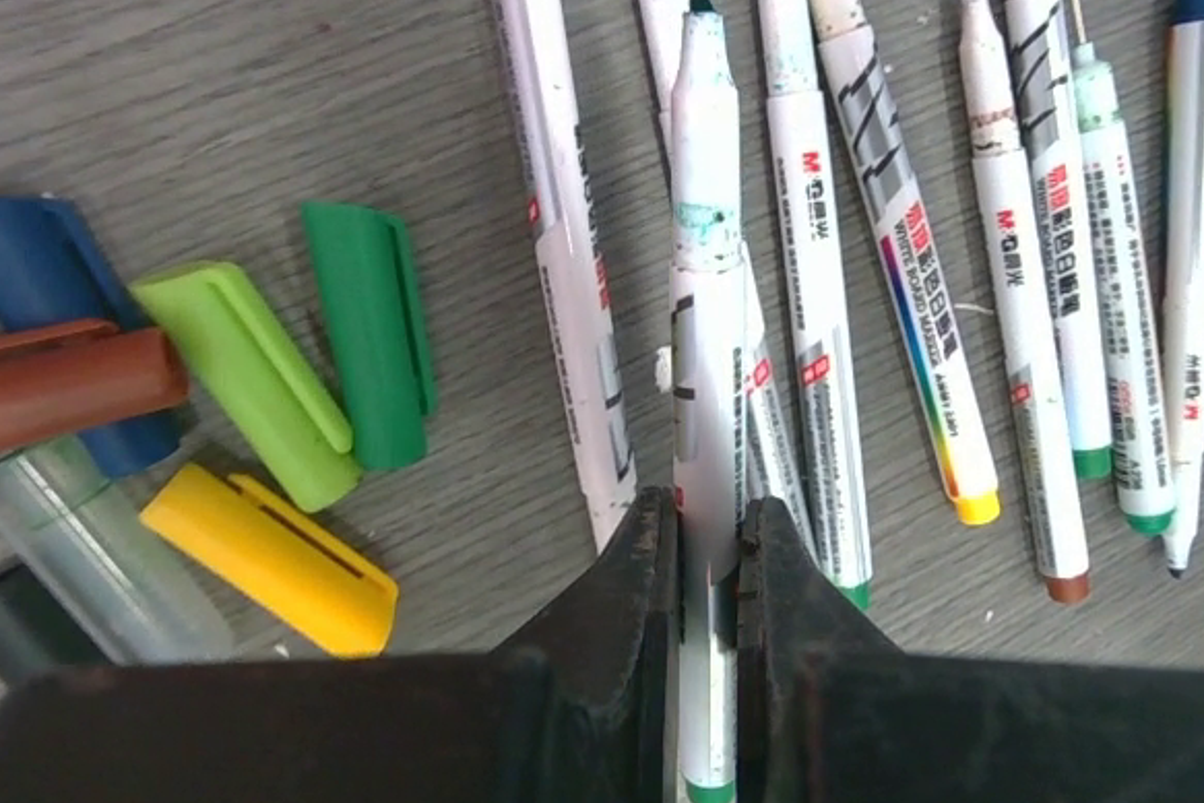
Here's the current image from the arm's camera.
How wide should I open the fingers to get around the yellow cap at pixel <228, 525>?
roughly 1.4 centimeters
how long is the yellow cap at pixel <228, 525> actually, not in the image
roughly 4.0 centimeters
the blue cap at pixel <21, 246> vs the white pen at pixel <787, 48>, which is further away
the white pen
